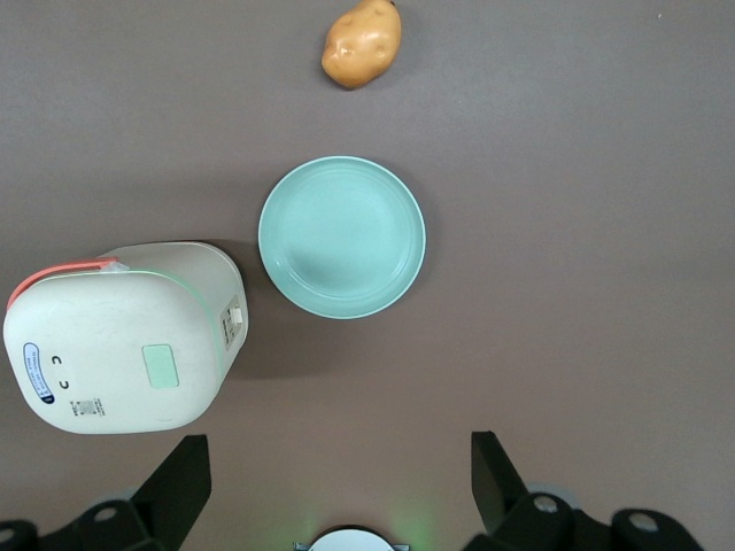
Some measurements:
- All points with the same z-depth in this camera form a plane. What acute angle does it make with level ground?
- 18 deg
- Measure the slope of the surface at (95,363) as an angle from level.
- 1 deg
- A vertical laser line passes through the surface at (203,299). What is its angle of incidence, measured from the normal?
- 90 deg
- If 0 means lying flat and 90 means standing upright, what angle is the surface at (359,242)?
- 0 deg
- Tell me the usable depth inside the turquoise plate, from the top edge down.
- 0.7 inches
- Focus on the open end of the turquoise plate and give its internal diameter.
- 7.3 inches
